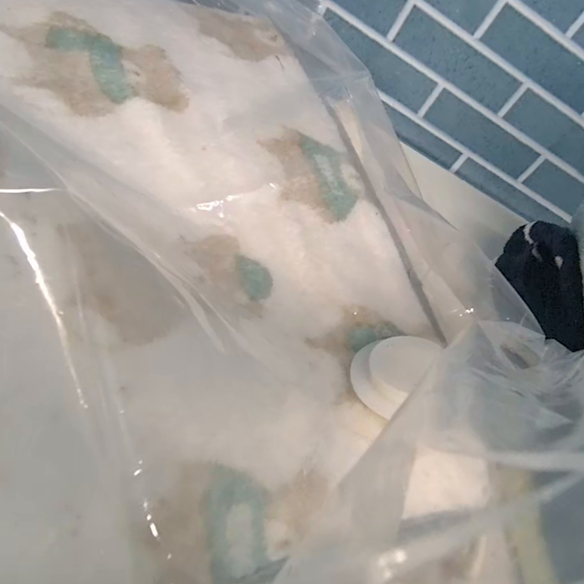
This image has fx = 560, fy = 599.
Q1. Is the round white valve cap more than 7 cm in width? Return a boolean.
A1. false

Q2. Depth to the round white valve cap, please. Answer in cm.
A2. 27.6

